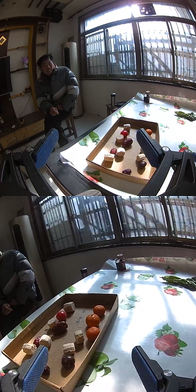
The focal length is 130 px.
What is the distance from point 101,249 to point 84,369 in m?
1.454

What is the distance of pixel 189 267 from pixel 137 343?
0.598 m

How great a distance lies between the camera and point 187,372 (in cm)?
14.3

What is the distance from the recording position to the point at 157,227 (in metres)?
1.183

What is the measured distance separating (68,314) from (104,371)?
0.228 meters

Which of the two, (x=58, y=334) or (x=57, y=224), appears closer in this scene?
(x=58, y=334)

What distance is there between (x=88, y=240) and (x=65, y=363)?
1.731 metres

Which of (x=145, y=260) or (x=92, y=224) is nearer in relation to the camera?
(x=145, y=260)

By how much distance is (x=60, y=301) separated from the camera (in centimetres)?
43.1

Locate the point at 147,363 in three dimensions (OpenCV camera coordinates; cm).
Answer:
(3.8, 5.0, 7.8)

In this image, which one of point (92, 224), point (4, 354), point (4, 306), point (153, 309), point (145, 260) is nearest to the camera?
point (4, 354)

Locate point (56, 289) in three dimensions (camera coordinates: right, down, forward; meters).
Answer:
(-0.726, -0.101, 2.158)

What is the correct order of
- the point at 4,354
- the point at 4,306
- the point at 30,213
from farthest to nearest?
the point at 30,213 → the point at 4,306 → the point at 4,354

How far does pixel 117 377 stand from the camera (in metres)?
0.174

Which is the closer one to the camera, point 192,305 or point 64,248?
point 192,305

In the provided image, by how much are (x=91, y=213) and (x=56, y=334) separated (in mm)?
1658

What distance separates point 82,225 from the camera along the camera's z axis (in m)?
1.589

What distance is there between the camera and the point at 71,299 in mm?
443

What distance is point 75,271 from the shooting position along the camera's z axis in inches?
70.73

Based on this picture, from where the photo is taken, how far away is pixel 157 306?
1.117 feet

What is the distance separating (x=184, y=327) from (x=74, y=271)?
1.707m

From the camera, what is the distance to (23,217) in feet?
4.654

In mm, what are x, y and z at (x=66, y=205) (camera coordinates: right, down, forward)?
(-425, -1310, 1468)
